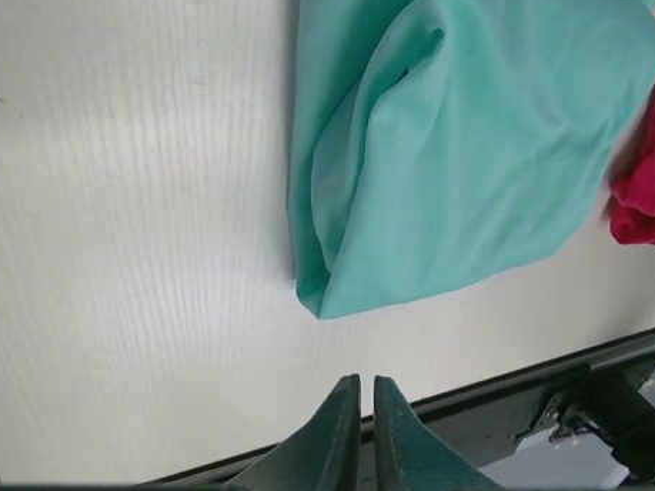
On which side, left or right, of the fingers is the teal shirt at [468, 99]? Right, that's it.
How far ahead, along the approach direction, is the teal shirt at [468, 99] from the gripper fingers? Roughly 157 mm.
